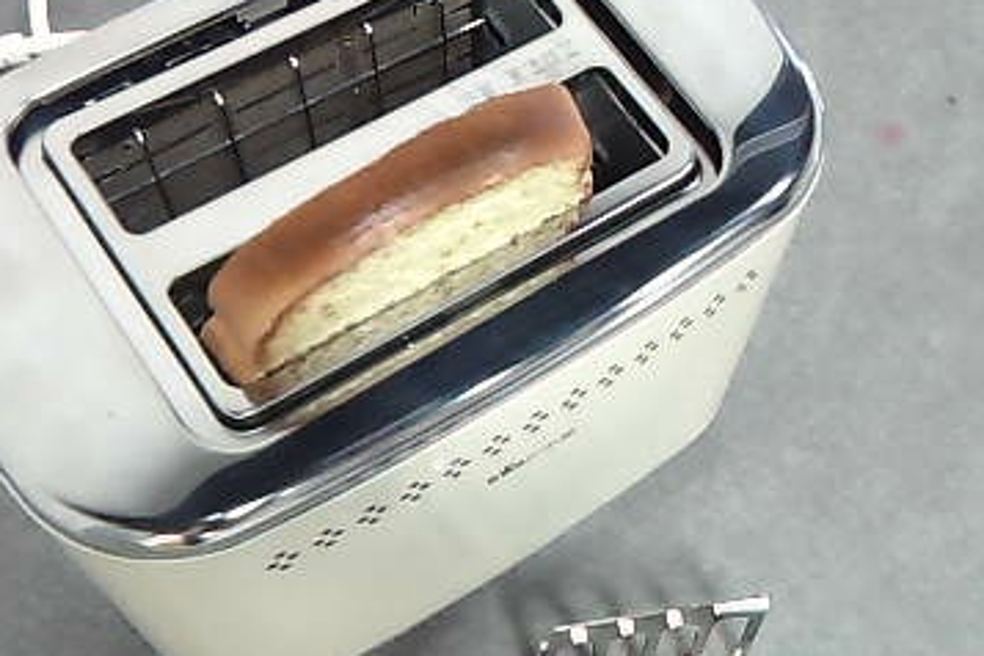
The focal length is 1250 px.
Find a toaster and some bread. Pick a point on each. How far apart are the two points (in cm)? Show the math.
Toaster: at (277, 533), depth ≈ 31.3 cm
Bread: at (489, 186), depth ≈ 30.4 cm
Difference across the image ≈ 10.0 cm
Depth difference = 31.3 - 30.4 = 0.9 cm
Distance = sqrt(difference across the image^2 + depth difference^2) = sqrt(10.0^2 + 0.9^2) = 10.0 cm
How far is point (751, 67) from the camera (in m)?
0.36
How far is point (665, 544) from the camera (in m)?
0.50
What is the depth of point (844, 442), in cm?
52.5
